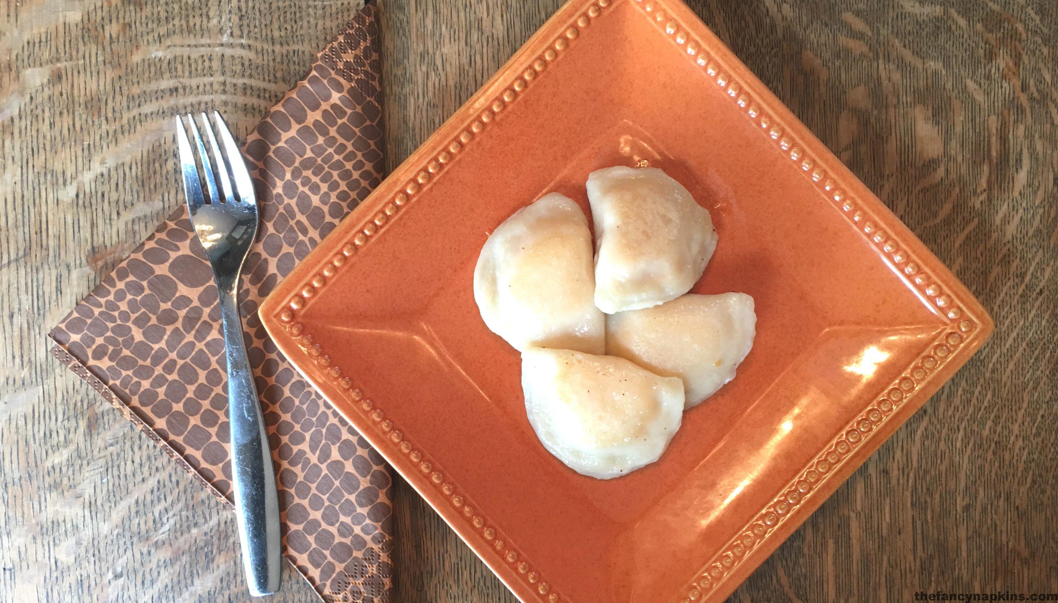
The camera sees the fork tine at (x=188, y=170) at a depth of 286 mm.
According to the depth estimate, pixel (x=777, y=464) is 283 mm from the camera.
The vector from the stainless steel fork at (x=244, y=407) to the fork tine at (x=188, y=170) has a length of 98 mm.
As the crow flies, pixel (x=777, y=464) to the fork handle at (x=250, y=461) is 209 mm.
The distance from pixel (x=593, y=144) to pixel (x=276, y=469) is 186 mm.
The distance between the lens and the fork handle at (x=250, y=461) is 282 mm.
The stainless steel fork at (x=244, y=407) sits 282 mm from the camera.
